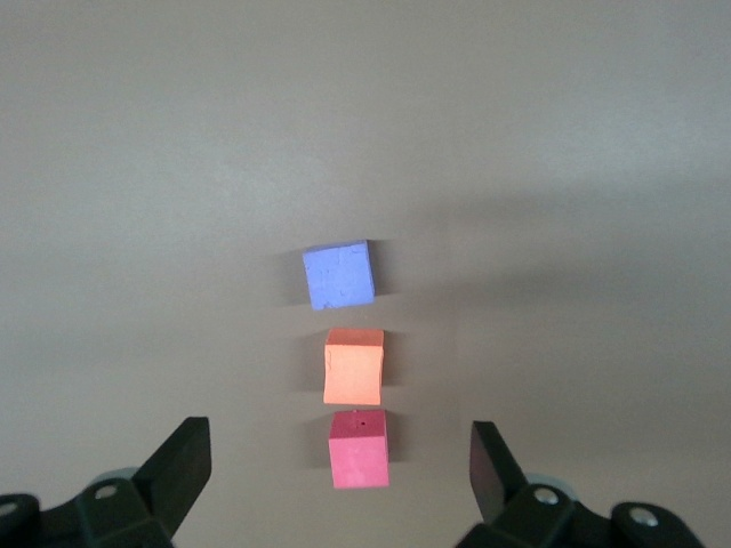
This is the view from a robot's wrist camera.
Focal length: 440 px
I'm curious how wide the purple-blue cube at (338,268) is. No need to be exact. 0.06 meters
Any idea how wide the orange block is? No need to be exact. 0.06 meters
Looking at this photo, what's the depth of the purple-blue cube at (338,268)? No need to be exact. 0.43 meters
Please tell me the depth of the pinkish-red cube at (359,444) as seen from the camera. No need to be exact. 0.47 meters
